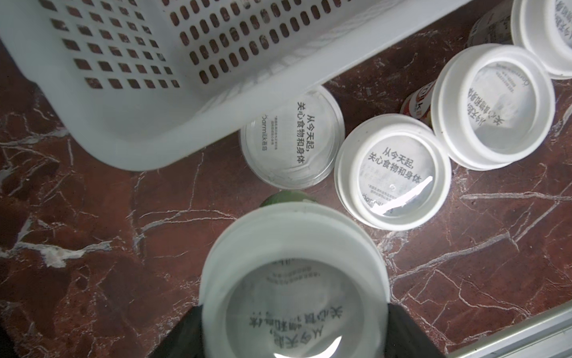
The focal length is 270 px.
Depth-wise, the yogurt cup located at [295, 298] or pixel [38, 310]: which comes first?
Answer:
yogurt cup located at [295, 298]
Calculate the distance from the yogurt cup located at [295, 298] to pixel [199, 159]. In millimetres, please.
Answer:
179
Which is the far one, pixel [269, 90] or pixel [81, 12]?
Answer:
pixel [81, 12]
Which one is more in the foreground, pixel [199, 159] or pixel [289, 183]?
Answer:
pixel [289, 183]
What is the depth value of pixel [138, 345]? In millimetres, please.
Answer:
279
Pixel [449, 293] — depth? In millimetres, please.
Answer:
264
